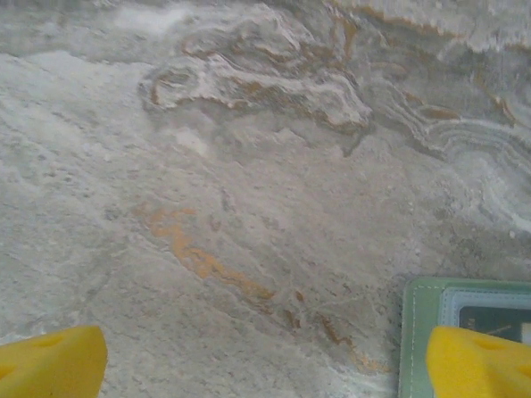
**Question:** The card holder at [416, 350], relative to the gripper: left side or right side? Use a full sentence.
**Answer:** The card holder at [416, 350] is positioned to the gripper's right.

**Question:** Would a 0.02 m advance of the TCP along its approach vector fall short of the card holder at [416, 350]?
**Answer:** yep

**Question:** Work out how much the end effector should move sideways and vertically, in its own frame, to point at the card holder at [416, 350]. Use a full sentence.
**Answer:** It's 0.059 m right and 0.035 m down in the gripper's frame.

